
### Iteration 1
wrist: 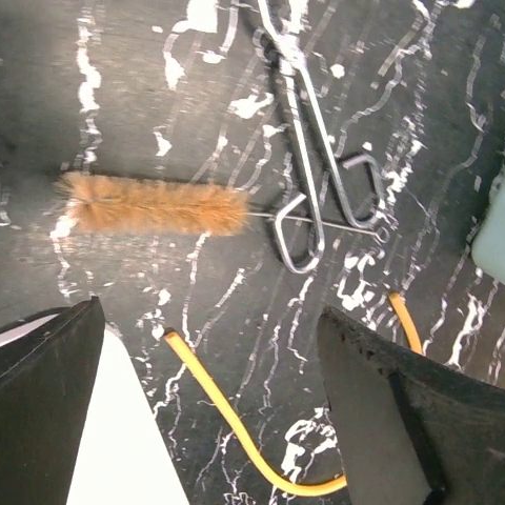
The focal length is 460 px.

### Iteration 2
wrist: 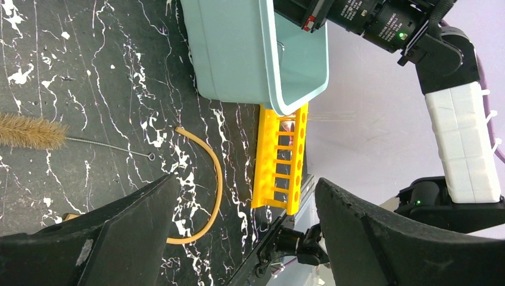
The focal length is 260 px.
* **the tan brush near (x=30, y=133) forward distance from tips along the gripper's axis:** 6.3 centimetres
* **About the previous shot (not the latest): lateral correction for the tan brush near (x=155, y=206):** Left
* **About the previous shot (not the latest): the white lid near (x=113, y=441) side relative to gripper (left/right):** Left
